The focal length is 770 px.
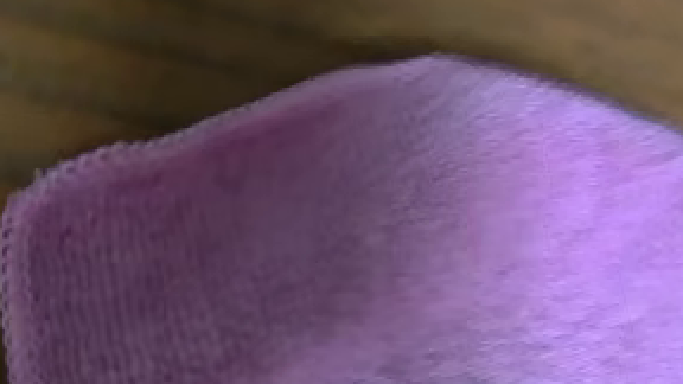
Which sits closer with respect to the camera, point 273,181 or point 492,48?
point 273,181

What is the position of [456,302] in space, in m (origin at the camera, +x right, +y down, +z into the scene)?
(0.023, 0.022, 0.156)

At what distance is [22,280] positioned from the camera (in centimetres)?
12.7

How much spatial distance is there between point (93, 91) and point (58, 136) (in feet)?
0.03

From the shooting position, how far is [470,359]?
0.513 ft

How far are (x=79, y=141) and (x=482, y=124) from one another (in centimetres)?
8.1

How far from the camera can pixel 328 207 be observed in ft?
0.49

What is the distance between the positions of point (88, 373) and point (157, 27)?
6.3 cm

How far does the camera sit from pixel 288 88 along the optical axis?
150mm

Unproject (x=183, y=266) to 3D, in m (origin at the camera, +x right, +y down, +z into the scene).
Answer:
(-0.028, 0.013, 0.137)

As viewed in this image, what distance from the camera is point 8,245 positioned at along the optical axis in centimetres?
12.7

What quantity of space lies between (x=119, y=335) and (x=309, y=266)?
37 millimetres

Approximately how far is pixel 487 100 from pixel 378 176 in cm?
3.1

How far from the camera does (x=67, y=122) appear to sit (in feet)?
0.44

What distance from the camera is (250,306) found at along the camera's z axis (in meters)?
0.14

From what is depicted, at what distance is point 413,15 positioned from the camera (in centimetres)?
16.3

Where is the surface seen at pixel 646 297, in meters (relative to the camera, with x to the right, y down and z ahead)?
(0.069, 0.024, 0.176)

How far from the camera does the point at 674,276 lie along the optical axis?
0.591ft

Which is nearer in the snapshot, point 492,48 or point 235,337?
point 235,337

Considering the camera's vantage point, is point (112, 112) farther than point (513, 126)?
No

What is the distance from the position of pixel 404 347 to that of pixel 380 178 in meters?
0.03
